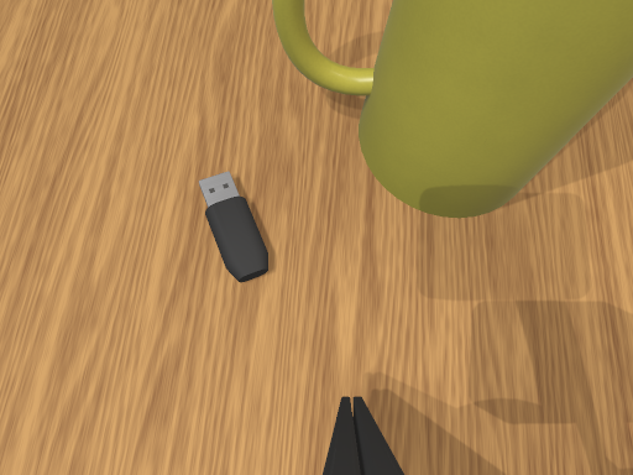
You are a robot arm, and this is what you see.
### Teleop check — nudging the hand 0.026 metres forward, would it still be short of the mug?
Nope.

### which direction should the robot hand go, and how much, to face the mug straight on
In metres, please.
0.032 metres right and 0.088 metres up, roughly.

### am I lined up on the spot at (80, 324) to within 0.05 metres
Nope.

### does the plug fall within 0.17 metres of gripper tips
Yep.

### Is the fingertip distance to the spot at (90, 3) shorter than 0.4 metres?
Yep.

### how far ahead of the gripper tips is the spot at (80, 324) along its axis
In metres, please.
That'd be 0.031 metres.

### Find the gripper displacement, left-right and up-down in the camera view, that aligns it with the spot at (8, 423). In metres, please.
0.106 metres left and 0.012 metres down.

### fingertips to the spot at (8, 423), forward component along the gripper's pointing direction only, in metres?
Still 0.011 metres.

